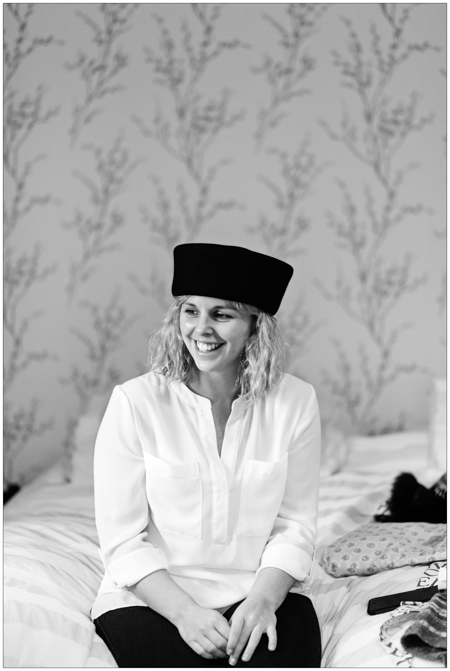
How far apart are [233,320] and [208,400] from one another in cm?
20

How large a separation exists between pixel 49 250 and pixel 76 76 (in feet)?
2.79

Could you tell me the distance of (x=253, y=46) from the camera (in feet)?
10.0

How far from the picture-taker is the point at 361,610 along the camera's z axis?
1450 mm

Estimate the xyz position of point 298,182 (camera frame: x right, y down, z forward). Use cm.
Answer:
(37, -78, 313)

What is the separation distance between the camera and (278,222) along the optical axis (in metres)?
3.15

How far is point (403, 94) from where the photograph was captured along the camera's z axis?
3.12 m

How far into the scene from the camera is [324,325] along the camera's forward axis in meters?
3.19

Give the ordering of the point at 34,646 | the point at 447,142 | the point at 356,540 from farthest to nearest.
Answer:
the point at 447,142 → the point at 356,540 → the point at 34,646

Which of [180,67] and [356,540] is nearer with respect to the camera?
[356,540]

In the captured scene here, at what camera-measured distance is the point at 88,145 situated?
3.00 m

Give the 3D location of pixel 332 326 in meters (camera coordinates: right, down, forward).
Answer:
(0.56, -0.05, 3.19)

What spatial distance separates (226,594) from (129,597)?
0.71 ft

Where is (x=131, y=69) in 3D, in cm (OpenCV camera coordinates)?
(-46, -130, 301)

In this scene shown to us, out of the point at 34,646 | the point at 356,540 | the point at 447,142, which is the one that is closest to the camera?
the point at 34,646

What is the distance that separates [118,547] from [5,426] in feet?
6.20

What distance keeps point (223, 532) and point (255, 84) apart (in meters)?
2.41

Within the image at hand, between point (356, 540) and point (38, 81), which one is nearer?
point (356, 540)

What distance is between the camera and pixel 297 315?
3174 millimetres

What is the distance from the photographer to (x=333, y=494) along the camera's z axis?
7.90ft

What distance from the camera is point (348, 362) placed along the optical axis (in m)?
3.21

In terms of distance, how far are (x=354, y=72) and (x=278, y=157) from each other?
1.87ft
